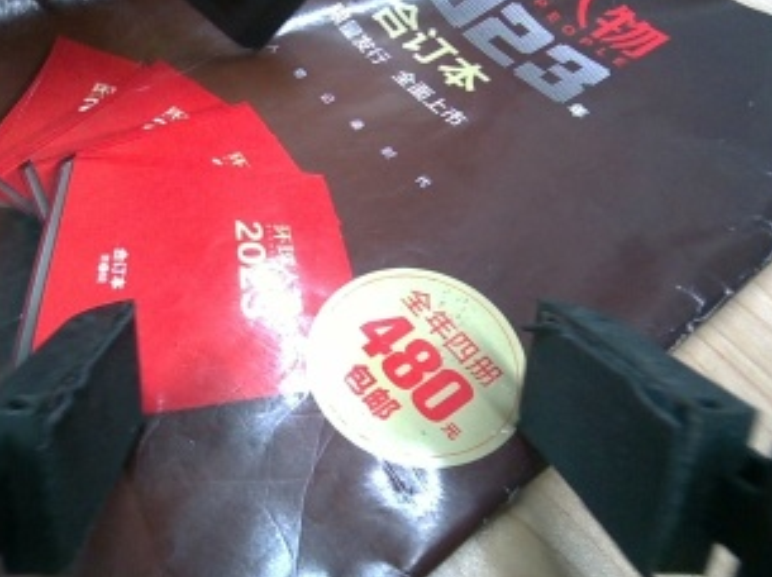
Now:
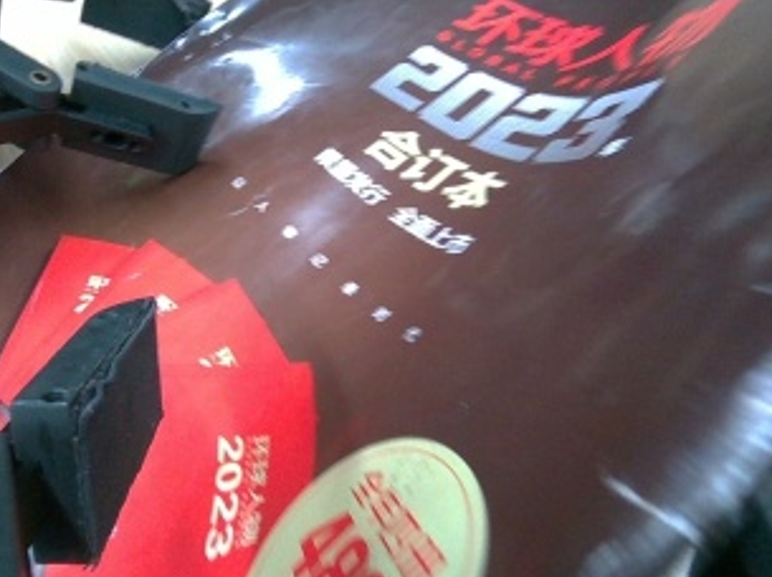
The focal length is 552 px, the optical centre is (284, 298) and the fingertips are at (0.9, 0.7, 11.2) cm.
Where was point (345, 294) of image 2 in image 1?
[353, 128]
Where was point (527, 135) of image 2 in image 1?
[508, 45]
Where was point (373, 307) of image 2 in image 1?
[381, 145]
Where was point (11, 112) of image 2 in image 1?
out of view
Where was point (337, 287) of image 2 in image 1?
[346, 121]
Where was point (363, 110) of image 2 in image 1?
out of view
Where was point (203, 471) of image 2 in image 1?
[222, 245]
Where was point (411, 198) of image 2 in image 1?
[410, 66]
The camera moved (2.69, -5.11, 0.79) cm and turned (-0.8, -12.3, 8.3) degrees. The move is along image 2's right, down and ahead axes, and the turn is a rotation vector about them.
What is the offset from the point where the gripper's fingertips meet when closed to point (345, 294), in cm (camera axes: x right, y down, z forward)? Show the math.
In image 1: (353, 128)
Lens distortion: small
Without the rotation = (353, 128) rotated by (0.8, 12.3, -8.3) degrees = (451, 94)
Parallax in y = 94 − 294 = -200 px
Pixels from centre = 94 − 298 = -204 px
Depth = (focal length × move down − pixels from centre × move ahead) / parallax = (552 × (-5.11) − (-204) × 0.79) / (-200) = (-2820.72 − (-161.16)) / (-200) = -2659.56 / (-200) = 13.3 cm
Right of the camera = (x − centre x) × depth / focal length = (345 − 284) × 13.3 / 552 = 1.5 cm
Down from the camera = (y − centre y) × depth / focal length = (294 − 298) × 13.3 / 552 = -0.1 cm
Offset = (right, down, depth) − fingertips = (1.5, -0.1, 13.3) − (0.9, 0.7, 11.2) = (0.6, -0.8, 2.1) cm
Between the fingers? no
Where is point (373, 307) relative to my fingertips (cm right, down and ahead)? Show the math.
In image 1: (381, 145)
Lens distortion: small
Without the rotation = (381, 145) rotated by (0.8, 12.3, -8.3) degrees = (484, 105)
Parallax in y = 105 − 307 = -202 px
Pixels from centre = 105 − 298 = -193 px
Depth = (focal length × move down − pixels from centre × move ahead) / parallax = (552 × (-5.11) − (-193) × 0.79) / (-202) = (-2820.72 − (-152.47)) / (-202) = -2668.25 / (-202) = 13.2 cm
Right of the camera = (x − centre x) × depth / focal length = (373 − 284) × 13.2 / 552 = 2.1 cm
Down from the camera = (y − centre y) × depth / focal length = (307 − 298) × 13.2 / 552 = 0.2 cm
Offset = (right, down, depth) − fingertips = (2.1, 0.2, 13.2) − (0.9, 0.7, 11.2) = (1.2, -0.5, 2.0) cm
Between the fingers? no
